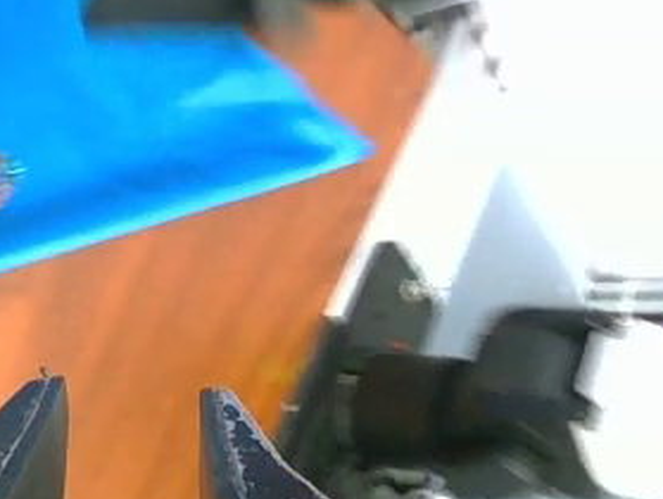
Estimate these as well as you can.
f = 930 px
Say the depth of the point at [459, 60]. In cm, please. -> The point at [459, 60] sits about 66.4cm away.
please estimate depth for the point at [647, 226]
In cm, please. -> 77.0cm.
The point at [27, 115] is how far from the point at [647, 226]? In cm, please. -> About 55.0cm.
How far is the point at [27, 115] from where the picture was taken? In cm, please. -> Maybe 36.2cm.
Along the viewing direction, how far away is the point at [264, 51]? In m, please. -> Roughly 0.494m.
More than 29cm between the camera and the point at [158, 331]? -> yes
